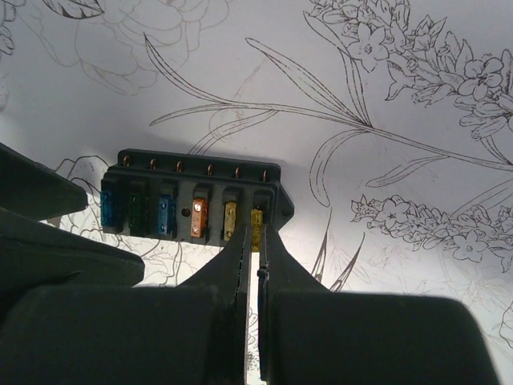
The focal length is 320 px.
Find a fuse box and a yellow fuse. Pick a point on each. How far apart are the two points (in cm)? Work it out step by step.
Fuse box: at (161, 196), depth ≈ 16.0 cm
Yellow fuse: at (257, 214), depth ≈ 16.2 cm
Gap in the image plane ≈ 5.0 cm
Depth gap = 16.2 − 16.0 = 0.2 cm
Total distance = √(gap in the image plane² + depth gap²) = √(5.0² + 0.2²) = 5.0 cm
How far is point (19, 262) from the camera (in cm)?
9.7
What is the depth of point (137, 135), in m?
0.184
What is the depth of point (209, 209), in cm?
16.5
